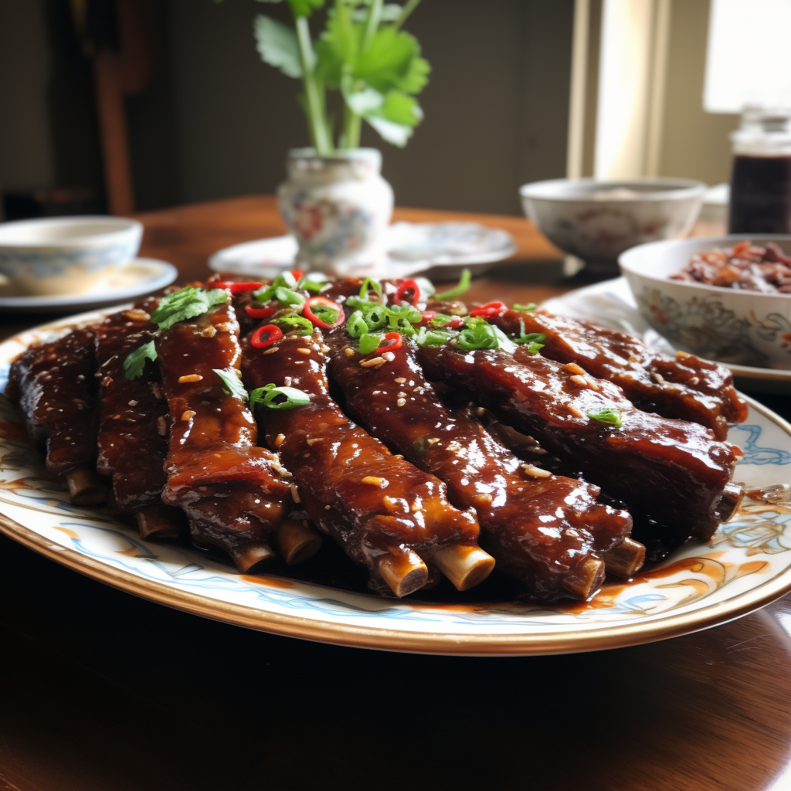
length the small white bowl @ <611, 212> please Around 10.8 centimetres.
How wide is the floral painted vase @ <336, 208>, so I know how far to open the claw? Around 7.7 centimetres.
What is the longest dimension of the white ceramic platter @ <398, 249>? Around 21.0 centimetres.
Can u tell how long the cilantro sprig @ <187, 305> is Around 3.1 centimetres.
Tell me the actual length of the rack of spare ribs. Around 25.5 centimetres.
